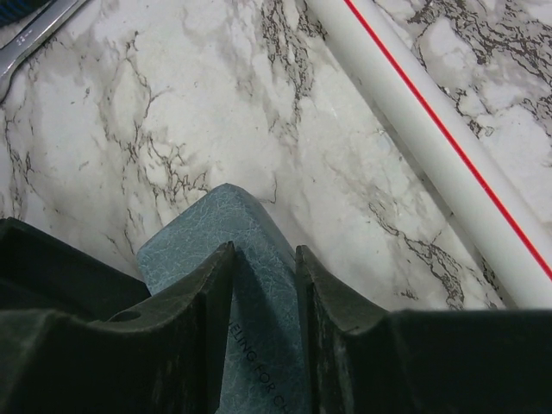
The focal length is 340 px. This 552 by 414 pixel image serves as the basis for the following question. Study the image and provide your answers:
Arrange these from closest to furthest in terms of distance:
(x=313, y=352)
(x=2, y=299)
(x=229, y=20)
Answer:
1. (x=313, y=352)
2. (x=2, y=299)
3. (x=229, y=20)

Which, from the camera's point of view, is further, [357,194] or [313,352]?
[357,194]

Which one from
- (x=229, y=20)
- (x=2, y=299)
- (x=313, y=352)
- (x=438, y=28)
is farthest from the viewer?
(x=229, y=20)

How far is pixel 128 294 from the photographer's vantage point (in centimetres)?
16.6

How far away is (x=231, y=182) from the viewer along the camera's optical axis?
0.197m

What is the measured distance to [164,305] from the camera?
0.082 metres

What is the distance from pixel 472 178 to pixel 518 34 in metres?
0.088

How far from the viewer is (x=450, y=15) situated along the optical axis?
174 mm

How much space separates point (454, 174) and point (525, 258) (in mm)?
41

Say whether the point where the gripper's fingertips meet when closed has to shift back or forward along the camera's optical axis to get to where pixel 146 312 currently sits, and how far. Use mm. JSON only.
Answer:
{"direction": "back", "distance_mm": 72}

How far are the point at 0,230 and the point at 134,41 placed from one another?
158mm

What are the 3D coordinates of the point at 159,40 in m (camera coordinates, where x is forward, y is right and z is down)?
(0.226, -0.081, -0.114)

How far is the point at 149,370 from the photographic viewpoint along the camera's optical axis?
0.184 ft

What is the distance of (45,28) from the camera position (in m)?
0.250

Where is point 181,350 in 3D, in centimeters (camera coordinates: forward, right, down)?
(7.3, -2.1, 3.1)

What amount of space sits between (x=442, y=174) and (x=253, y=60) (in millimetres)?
128

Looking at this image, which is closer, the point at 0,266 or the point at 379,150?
the point at 0,266

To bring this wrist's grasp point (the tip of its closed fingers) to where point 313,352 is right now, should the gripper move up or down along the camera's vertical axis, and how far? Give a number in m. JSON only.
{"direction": "down", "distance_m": 0.018}

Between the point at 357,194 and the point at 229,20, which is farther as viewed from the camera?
the point at 229,20

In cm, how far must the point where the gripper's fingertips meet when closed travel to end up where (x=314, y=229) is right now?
4.0

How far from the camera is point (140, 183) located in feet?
0.706

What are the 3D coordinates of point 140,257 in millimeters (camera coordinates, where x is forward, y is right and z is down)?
(167, -69, 24)

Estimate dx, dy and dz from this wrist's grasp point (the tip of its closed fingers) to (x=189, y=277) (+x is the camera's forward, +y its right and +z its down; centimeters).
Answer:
(-4.5, -2.2, 0.1)

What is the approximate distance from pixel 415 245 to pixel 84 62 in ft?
0.834

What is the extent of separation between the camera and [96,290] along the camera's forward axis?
0.521 ft

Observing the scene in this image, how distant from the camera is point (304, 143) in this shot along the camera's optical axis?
0.188 m

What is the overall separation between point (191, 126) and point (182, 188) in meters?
0.039
